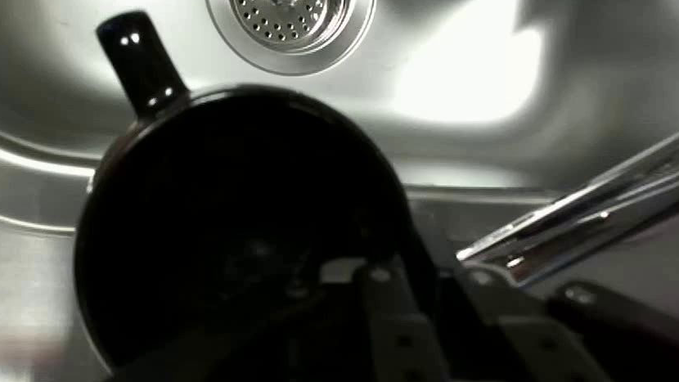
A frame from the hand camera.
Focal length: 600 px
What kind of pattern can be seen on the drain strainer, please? It has a pattern of small round holes.
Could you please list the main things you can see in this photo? There is a black mug, a metal sink with a drain, a shiny metal bar and part of a dark gripper.
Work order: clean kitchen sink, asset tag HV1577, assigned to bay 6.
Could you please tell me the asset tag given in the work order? HV1577
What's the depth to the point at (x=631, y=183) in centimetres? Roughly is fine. Close to 29 centimetres.
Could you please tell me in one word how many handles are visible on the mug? One
